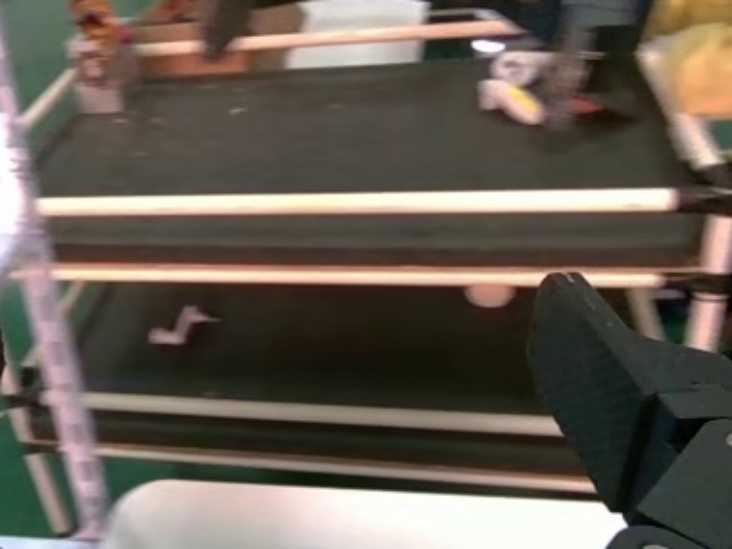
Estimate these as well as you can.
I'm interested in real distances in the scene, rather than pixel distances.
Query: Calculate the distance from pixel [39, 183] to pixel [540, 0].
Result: 1091 millimetres
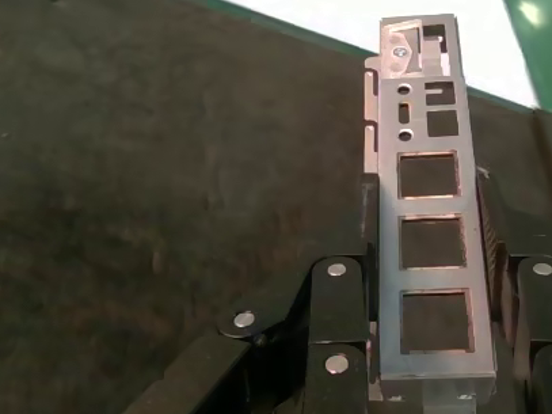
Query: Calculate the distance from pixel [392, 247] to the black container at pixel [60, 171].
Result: 117 millimetres
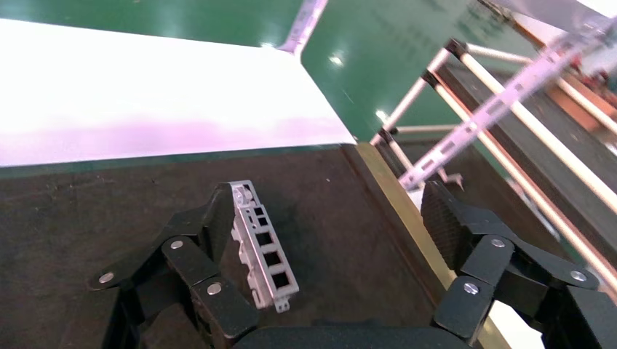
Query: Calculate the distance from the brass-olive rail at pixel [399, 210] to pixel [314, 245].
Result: 141 millimetres
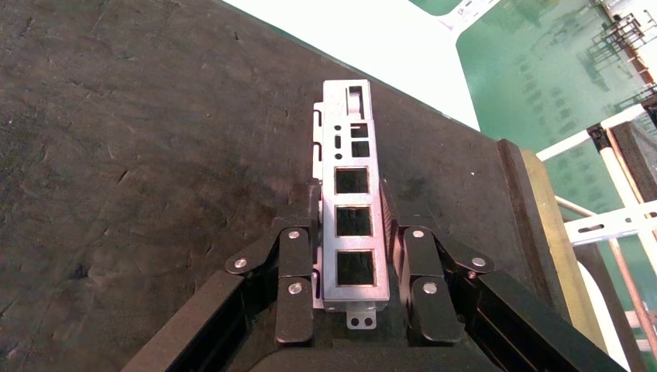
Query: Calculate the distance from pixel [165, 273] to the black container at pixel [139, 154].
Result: 54 millimetres
